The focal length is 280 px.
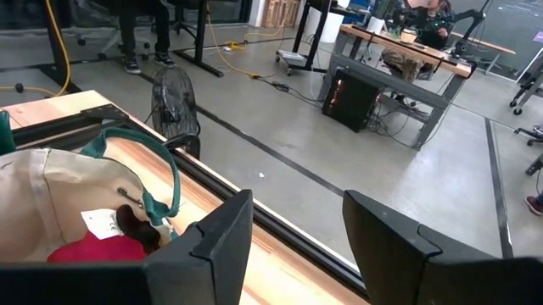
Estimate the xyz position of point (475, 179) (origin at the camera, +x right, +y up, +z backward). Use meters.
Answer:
(1.911, -0.258, -2.623)

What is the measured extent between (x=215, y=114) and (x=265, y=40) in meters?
2.701

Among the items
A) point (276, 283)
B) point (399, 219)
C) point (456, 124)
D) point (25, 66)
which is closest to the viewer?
point (399, 219)

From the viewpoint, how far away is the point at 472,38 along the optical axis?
2760 mm

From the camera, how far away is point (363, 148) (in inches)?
100.64

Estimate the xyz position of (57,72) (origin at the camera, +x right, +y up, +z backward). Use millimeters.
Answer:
(-1760, 641, -2182)

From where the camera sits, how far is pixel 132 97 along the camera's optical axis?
7.378ft

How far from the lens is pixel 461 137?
3355 mm

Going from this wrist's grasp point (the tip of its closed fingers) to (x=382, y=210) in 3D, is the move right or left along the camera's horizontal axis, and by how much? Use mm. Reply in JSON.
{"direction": "right", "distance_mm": 22}

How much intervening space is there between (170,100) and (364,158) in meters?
1.690

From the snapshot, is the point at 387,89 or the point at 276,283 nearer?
the point at 276,283

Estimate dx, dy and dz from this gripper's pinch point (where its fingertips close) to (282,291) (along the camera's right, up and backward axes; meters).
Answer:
(-0.002, -0.163, -0.250)

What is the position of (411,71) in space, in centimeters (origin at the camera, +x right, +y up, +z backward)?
(148.7, 89.6, -303.2)

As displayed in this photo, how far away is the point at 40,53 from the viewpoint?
235.6 cm

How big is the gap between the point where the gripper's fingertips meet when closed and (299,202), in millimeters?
1729

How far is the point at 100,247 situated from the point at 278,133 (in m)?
2.190

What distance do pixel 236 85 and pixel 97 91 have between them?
50.10 inches

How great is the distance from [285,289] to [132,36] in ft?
9.245

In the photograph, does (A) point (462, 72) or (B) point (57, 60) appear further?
(A) point (462, 72)

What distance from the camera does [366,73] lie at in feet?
8.726

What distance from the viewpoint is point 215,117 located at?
2.354m

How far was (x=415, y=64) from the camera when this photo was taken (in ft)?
9.841

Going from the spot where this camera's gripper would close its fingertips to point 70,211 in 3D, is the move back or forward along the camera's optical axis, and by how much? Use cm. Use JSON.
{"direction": "forward", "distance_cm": 18.4}

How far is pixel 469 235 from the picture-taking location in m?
1.951

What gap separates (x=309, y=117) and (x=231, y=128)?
0.882 m

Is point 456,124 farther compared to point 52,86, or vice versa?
point 456,124

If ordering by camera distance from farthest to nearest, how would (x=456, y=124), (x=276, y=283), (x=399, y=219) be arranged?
1. (x=456, y=124)
2. (x=276, y=283)
3. (x=399, y=219)
